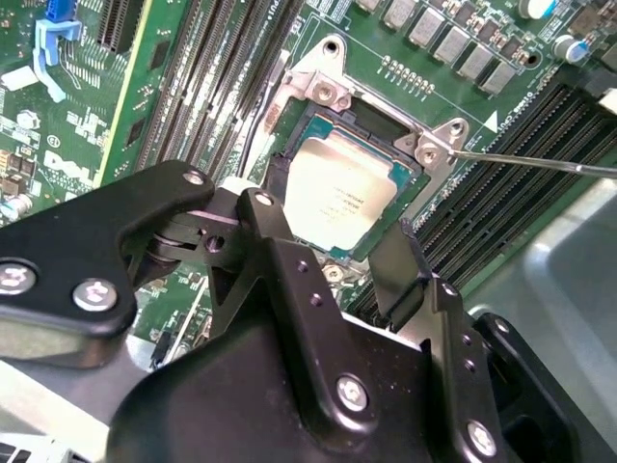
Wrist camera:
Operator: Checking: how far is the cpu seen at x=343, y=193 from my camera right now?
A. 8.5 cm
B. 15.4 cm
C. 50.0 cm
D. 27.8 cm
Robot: B. 15.4 cm
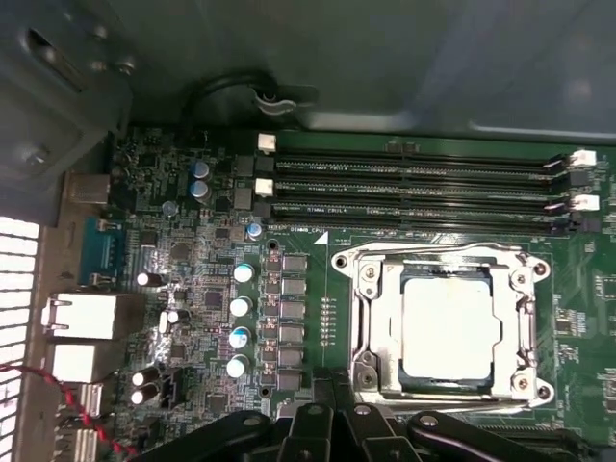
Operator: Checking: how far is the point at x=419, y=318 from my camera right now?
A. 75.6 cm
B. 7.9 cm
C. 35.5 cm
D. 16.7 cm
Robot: D. 16.7 cm
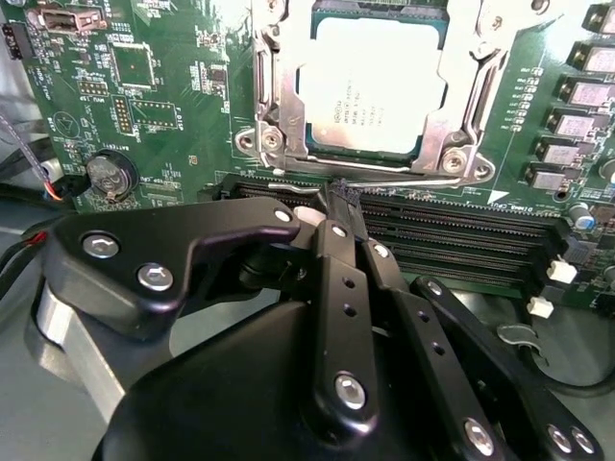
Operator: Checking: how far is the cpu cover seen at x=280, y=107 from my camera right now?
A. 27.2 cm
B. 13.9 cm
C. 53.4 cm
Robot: B. 13.9 cm
